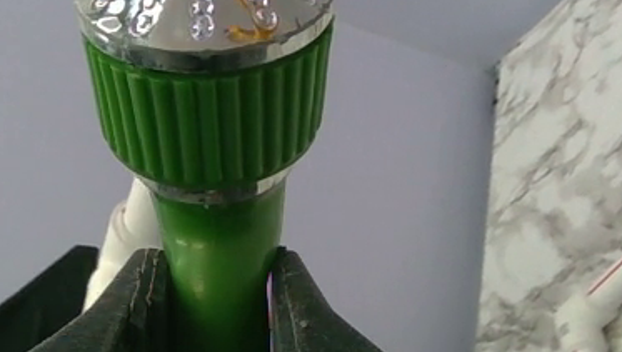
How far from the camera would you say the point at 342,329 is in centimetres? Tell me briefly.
Close to 10.2cm.
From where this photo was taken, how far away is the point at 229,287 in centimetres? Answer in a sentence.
I'd estimate 12.3cm.
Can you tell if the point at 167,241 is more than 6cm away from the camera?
yep
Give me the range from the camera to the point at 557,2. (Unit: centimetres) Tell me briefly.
Maybe 86.0cm.
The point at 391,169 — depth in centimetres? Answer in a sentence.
It's about 90.0cm away.
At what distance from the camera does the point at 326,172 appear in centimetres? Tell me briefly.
Depth: 87.1cm.
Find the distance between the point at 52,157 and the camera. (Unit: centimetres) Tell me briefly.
77.2cm from the camera.
